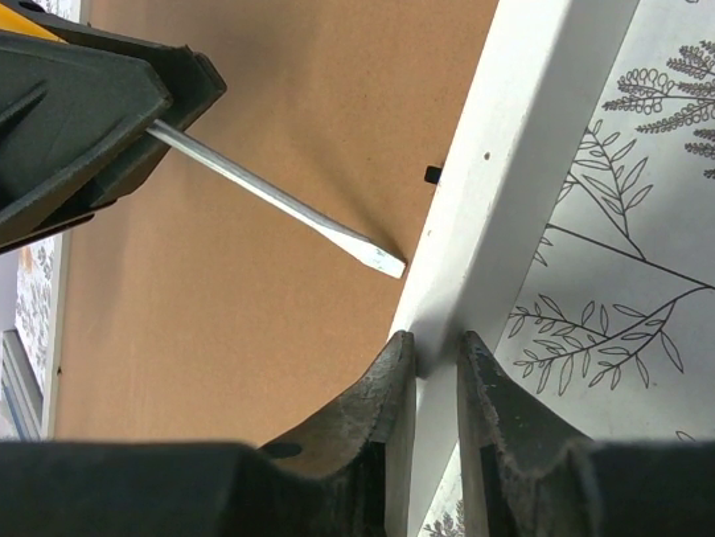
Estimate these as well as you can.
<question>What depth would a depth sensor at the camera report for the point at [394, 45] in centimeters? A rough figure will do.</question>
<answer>16</answer>
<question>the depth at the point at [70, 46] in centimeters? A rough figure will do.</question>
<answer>16</answer>
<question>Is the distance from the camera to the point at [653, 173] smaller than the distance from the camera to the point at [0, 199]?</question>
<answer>Yes.</answer>
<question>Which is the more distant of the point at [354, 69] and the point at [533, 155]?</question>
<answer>point at [354, 69]</answer>
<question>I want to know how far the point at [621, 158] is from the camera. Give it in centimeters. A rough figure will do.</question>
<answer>13</answer>
